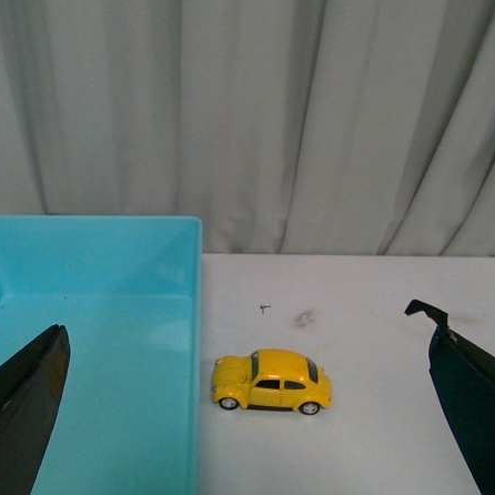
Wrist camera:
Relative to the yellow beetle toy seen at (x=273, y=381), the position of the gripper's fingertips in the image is higher.
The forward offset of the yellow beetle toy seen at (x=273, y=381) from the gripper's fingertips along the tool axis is 17.9 centimeters.
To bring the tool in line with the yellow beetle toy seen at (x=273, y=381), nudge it right.
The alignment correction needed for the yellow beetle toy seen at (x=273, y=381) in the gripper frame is 5.2 centimeters to the right and 21.9 centimeters down.
